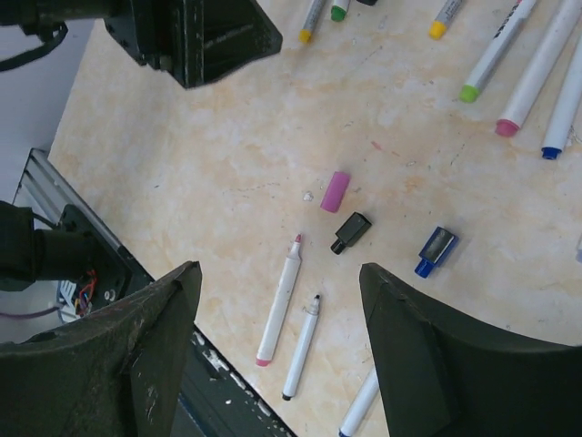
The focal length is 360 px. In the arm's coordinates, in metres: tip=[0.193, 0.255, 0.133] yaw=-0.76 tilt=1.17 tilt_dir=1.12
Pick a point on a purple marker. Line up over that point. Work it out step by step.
Purple marker: pixel (340, 181)
Spot straight below the gripper: (383, 279)
Error right in the image ≈ -0.027 m
Error up in the image ≈ 0.072 m
Image right, in the arm's axes = (cos(yaw), sin(yaw)) = (cos(-0.76), sin(-0.76)) = (0.725, -0.689)
Image up, in the arm's axes = (-sin(yaw), cos(yaw)) = (0.689, 0.725)
Move = error right × image right + error up × image up = -0.027 × (0.725, -0.689) + 0.072 × (0.689, 0.725) = (0.030, 0.071) m
Goal = tip + move = (0.193, 0.255) + (0.030, 0.071) = (0.223, 0.326) m
Length of the move = √(0.030² + 0.071²) = 0.077 m
Lined up before the move (within 0.02 m)? 0.077 ≥ 0.02, so no
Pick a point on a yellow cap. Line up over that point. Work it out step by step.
Yellow cap: pixel (437, 31)
Spot straight below the gripper: (383, 279)
Error right in the image ≈ 0.051 m
Error up in the image ≈ 0.166 m
Image right, in the arm's axes = (cos(yaw), sin(yaw)) = (cos(-0.76), sin(-0.76)) = (0.725, -0.689)
Image up, in the arm's axes = (-sin(yaw), cos(yaw)) = (0.689, 0.725)
Move = error right × image right + error up × image up = 0.051 × (0.725, -0.689) + 0.166 × (0.689, 0.725) = (0.151, 0.085) m
Goal = tip + move = (0.193, 0.255) + (0.151, 0.085) = (0.344, 0.340) m
Length of the move = √(0.151² + 0.085²) = 0.173 m
Lined up before the move (within 0.02 m)? 0.173 ≥ 0.02, so no
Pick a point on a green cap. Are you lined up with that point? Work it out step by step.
Green cap: pixel (469, 93)
Spot straight below the gripper: (383, 279)
Error right in the image ≈ 0.067 m
Error up in the image ≈ 0.114 m
Image right, in the arm's axes = (cos(yaw), sin(yaw)) = (cos(-0.76), sin(-0.76)) = (0.725, -0.689)
Image up, in the arm's axes = (-sin(yaw), cos(yaw)) = (0.689, 0.725)
Move = error right × image right + error up × image up = 0.067 × (0.725, -0.689) + 0.114 × (0.689, 0.725) = (0.127, 0.036) m
Goal = tip + move = (0.193, 0.255) + (0.127, 0.036) = (0.320, 0.291) m
Length of the move = √(0.127² + 0.036²) = 0.132 m
Lined up (within 0.02 m)? 0.132 ≥ 0.02, so no
